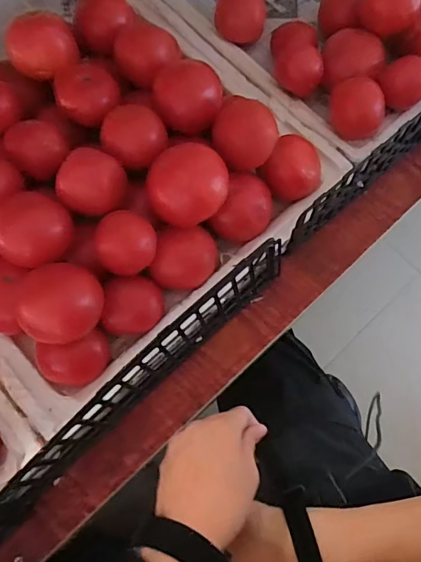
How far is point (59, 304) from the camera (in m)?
0.40
